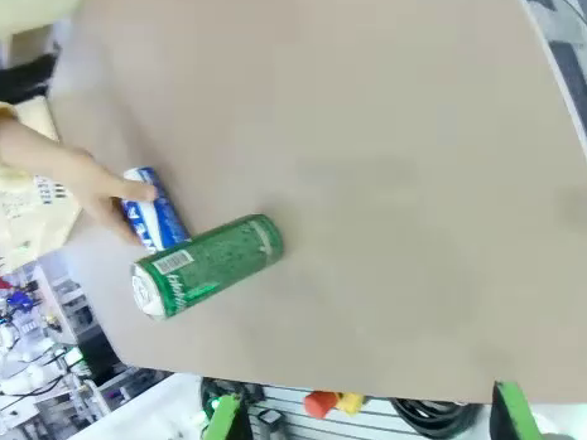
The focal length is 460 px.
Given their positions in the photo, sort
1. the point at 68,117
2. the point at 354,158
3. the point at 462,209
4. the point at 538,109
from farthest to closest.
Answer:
the point at 68,117 → the point at 354,158 → the point at 462,209 → the point at 538,109

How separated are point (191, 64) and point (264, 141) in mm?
113

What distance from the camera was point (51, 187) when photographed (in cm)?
76.1

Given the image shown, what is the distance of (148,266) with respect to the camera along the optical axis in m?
0.326

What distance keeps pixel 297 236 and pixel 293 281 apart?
0.167ft

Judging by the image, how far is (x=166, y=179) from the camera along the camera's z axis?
51.8 cm

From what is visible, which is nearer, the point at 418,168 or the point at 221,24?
the point at 418,168

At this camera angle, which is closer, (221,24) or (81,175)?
(221,24)

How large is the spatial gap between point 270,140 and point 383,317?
16.5cm

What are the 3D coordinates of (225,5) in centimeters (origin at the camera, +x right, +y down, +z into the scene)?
(-5.8, -17.4, 34.4)

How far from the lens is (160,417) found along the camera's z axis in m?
0.918

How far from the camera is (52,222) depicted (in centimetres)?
77.9

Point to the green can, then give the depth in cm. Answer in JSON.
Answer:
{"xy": [207, 265], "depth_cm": 34.7}

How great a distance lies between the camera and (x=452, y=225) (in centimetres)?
27.1

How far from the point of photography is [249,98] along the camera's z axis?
1.191 feet

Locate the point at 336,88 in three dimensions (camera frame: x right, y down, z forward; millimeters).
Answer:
(27, -88, 298)

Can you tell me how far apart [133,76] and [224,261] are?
10.75 inches

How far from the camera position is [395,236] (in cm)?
30.7
